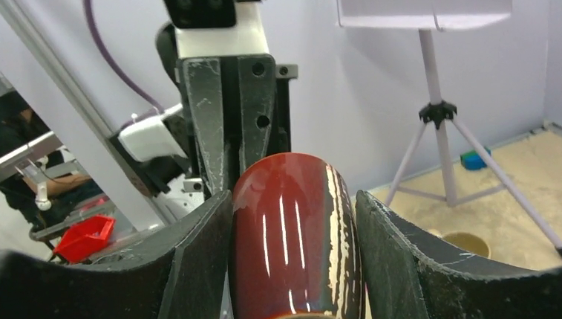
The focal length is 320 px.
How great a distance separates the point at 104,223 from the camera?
1.26 m

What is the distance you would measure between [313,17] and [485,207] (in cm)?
54.3

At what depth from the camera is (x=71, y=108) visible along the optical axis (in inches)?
30.07

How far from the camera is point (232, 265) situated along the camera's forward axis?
0.435 feet

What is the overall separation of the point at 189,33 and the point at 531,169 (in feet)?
2.59

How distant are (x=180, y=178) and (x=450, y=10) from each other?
1.548ft

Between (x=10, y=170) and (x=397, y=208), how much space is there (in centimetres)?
121.2

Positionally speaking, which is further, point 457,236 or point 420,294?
point 457,236

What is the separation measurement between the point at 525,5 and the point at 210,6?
794mm

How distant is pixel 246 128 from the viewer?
194 millimetres

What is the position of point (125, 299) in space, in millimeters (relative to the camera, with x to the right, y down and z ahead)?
(-31, 28, 67)

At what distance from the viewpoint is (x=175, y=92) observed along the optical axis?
2.443 feet

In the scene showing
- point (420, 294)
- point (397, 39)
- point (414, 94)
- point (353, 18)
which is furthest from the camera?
point (414, 94)

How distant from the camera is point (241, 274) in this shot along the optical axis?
0.411 ft

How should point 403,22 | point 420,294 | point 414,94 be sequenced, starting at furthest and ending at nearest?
point 414,94
point 403,22
point 420,294

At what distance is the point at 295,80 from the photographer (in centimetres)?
74.1

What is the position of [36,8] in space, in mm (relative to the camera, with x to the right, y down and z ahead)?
(-483, -298, 656)

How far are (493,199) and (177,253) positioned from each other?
2.474ft

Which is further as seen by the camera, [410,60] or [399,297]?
[410,60]

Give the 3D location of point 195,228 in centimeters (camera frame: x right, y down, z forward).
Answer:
(-2.8, 2.2, 10.6)

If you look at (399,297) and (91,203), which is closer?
(399,297)

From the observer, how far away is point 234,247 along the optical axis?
138 millimetres

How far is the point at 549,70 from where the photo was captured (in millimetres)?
742
